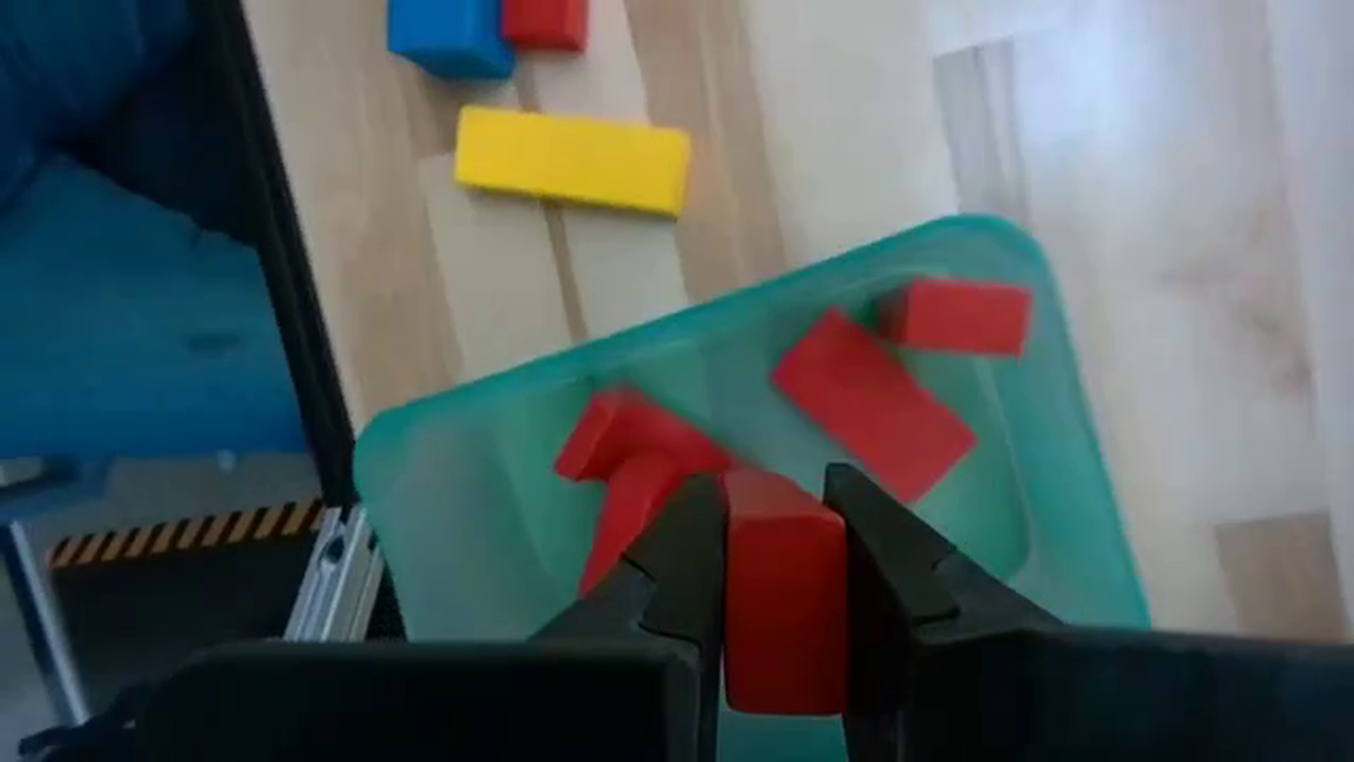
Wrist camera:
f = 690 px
Would a person carrying the blue block at (445, 32) over to the red block at (838, 373) have to move it toward the right or the left side of the photo? Answer: right
Is the red block at (838, 373) less than 4 centimetres in width? Answer: yes
Which way across the photo must the red block at (838, 373) be dragged so that it reaches the yellow block at (557, 157)? Answer right or left. Answer: left
